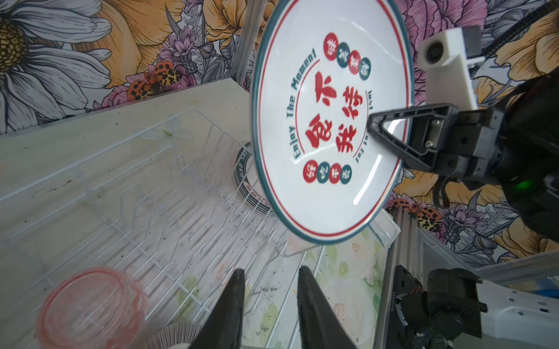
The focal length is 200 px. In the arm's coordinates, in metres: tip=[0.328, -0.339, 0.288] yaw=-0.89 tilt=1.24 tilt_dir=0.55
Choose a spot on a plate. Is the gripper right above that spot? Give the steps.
Plate: at (334, 66)
Where the gripper would land: (201, 336)
Error right in the image ≈ 0.033 m
Error up in the image ≈ 0.135 m
Image right, in the arm's axes = (cos(yaw), sin(yaw)) = (cos(-0.89), sin(-0.89)) = (0.629, -0.777)
Image up, in the arm's axes = (-sin(yaw), cos(yaw)) = (0.777, 0.629)
Move = error right * image right + error up * image up = 0.033 * (0.629, -0.777) + 0.135 * (0.777, 0.629) = (0.126, 0.059) m
New position = tip + move = (0.328, -0.339) + (0.126, 0.059) = (0.454, -0.280) m
Length of the move = sqrt(0.126^2 + 0.059^2) = 0.139 m
Lined up (within 0.02 m)? 0.139 >= 0.02, so no
